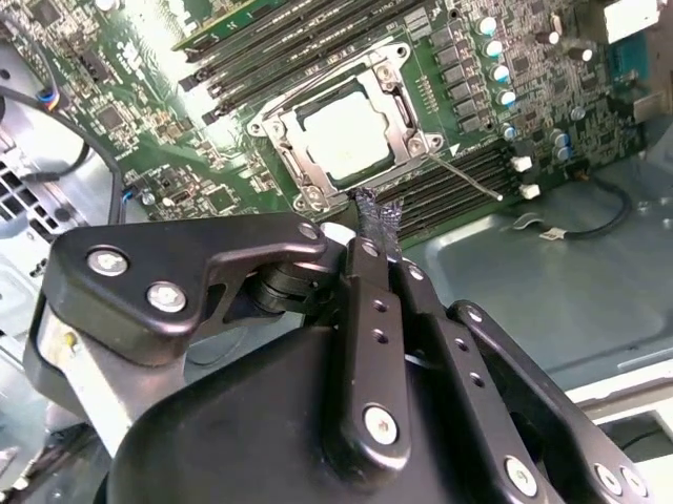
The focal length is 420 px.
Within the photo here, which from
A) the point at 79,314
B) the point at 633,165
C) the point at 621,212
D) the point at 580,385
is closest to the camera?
the point at 79,314

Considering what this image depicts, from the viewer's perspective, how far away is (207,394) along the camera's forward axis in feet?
0.205

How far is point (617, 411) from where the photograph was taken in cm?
15.4

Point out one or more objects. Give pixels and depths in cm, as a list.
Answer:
- cpu cover (284, 133): 24.5 cm

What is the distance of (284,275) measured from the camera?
4.24 inches

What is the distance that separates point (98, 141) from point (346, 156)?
5.93 inches

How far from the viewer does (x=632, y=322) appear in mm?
173

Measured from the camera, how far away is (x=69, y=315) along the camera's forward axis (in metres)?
0.069

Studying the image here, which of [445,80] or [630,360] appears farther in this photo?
[445,80]

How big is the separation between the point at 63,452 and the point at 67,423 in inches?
0.67

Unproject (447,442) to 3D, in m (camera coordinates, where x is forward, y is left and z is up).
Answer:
(0.074, -0.020, -0.034)

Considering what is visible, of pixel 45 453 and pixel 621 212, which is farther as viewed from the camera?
pixel 45 453

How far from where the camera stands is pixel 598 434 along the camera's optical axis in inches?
3.48

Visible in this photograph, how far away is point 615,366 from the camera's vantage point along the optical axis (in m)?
0.157

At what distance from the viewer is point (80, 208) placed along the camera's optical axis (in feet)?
0.959

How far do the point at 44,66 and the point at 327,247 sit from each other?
8.65 inches

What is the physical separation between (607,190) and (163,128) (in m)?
0.260

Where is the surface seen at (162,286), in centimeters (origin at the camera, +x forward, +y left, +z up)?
(7.3, 3.0, -0.6)
